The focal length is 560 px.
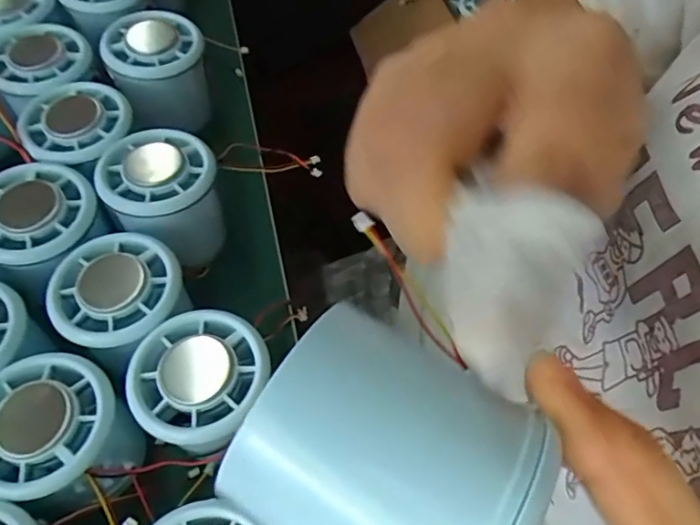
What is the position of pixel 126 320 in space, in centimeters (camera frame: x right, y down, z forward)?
(-9.9, 2.6, 25.2)

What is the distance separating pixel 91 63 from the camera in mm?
343

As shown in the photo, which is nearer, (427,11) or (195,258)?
(195,258)

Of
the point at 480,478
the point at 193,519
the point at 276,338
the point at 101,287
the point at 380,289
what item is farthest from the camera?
the point at 380,289

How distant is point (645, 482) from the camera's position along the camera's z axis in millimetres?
109

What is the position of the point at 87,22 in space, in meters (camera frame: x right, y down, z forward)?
(-0.165, -0.150, 0.363)

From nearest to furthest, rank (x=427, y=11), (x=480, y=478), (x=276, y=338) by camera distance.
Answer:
(x=480, y=478)
(x=276, y=338)
(x=427, y=11)

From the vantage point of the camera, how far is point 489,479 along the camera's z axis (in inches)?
4.00

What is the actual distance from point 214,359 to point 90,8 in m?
0.26

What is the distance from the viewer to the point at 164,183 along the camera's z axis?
27.8 centimetres

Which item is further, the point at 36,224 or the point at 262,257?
the point at 262,257

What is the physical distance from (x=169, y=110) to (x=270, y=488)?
29.6 centimetres

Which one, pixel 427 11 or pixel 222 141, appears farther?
pixel 427 11

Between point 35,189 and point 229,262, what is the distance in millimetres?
104

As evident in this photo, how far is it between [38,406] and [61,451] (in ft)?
0.07

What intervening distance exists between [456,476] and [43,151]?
10.90 inches

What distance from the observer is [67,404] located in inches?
8.81

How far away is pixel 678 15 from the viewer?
0.26 metres

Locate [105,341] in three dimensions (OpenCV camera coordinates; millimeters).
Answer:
(-104, 34, 242)

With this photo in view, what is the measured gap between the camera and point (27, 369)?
0.23m

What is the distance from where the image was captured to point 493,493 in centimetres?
10.0

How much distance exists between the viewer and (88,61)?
0.34 metres

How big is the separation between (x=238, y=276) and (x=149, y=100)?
0.12 meters
